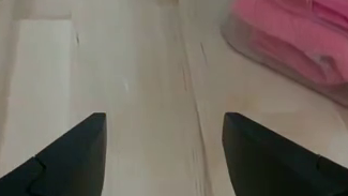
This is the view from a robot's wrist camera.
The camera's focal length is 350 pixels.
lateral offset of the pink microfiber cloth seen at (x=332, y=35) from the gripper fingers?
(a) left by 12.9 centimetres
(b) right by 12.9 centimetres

b

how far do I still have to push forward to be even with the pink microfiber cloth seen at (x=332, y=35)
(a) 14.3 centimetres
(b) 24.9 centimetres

a

